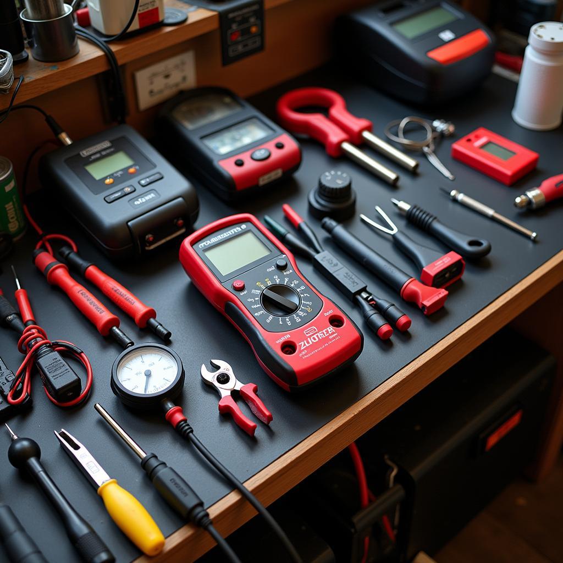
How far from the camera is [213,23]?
1.15 meters

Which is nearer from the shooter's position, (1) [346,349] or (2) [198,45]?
(1) [346,349]

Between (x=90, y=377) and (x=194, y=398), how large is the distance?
131 mm

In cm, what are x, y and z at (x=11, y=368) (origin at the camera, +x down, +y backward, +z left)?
(11, -85, 34)

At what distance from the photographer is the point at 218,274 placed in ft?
2.95

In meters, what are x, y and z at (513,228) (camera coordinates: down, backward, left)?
(-0.08, -1.03, -0.35)

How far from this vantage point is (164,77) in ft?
3.91

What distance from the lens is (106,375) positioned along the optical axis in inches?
33.3

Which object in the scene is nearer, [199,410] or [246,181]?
[199,410]

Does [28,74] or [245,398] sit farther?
[28,74]

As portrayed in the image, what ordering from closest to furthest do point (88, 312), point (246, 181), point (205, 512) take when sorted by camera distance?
point (205, 512), point (88, 312), point (246, 181)

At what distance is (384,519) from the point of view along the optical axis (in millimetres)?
1091

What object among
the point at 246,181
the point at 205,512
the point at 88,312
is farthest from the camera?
the point at 246,181

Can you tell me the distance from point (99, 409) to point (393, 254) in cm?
47

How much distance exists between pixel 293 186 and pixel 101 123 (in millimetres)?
353

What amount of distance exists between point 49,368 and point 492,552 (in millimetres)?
988

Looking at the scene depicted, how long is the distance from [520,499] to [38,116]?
1.21 m

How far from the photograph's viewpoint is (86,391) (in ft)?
2.68

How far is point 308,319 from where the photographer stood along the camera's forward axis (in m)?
0.84

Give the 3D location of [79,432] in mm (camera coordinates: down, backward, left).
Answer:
(175, -787, 234)

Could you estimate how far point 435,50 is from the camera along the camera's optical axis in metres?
1.23

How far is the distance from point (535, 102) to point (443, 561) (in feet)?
2.91

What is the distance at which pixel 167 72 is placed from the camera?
1190 millimetres
